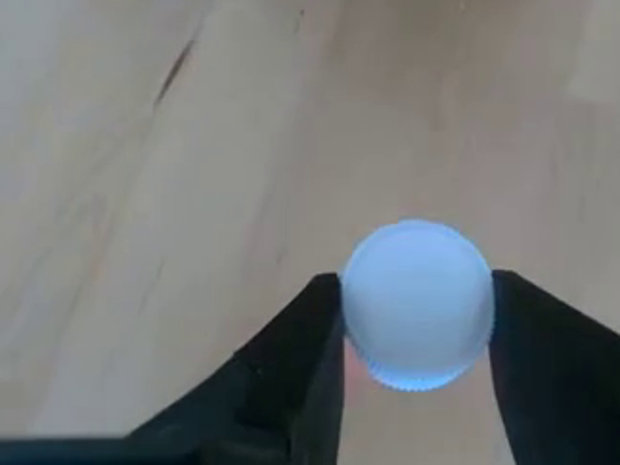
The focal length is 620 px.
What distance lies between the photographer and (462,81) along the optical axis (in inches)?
8.95

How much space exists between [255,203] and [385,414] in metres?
0.085

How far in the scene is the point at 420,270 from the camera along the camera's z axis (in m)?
0.096

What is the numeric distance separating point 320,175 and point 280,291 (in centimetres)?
4.4

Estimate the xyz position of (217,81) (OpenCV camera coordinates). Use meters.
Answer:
(-0.034, -0.057, 0.233)

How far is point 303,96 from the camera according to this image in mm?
230

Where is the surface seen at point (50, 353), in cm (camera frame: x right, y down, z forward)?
(-8.6, 4.0, 21.7)

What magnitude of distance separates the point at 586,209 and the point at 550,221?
0.047ft

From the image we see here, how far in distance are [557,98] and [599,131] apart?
2.0 cm

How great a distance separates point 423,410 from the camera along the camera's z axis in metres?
0.206

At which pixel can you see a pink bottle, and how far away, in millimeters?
[416, 310], 94 millimeters

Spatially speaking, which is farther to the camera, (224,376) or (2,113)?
(2,113)

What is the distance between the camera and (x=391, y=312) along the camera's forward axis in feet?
0.308

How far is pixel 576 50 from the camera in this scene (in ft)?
0.745

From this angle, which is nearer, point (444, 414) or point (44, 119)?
point (444, 414)

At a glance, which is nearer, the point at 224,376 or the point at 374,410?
the point at 224,376

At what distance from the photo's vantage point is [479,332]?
0.094 meters

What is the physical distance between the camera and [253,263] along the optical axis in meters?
0.219
